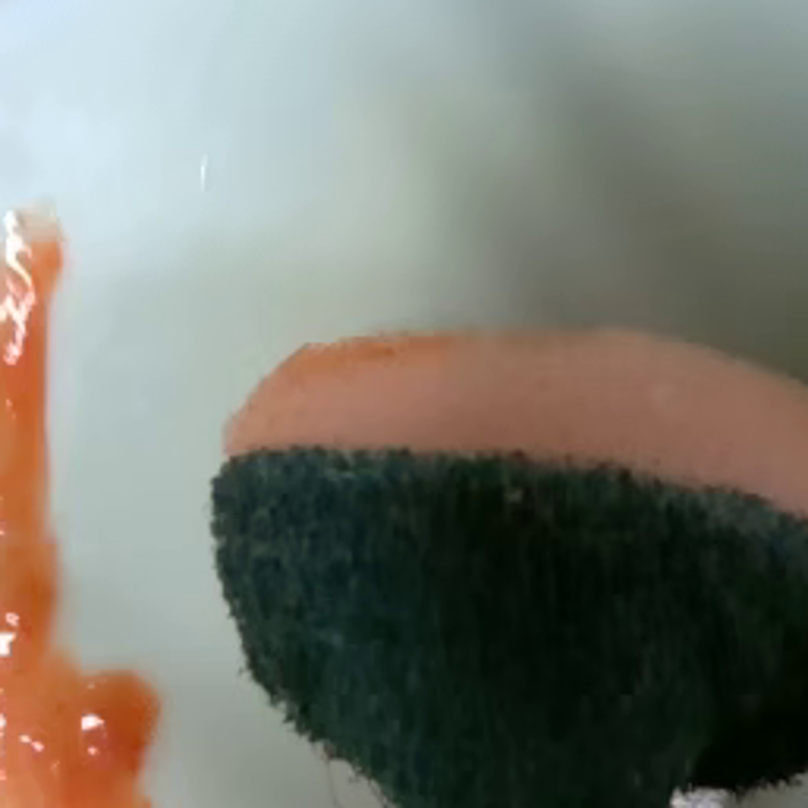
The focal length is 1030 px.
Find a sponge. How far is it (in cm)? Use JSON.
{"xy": [573, 633], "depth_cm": 6.7}
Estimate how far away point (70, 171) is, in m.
0.096
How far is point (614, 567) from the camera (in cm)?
6.7
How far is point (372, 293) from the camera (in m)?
0.106
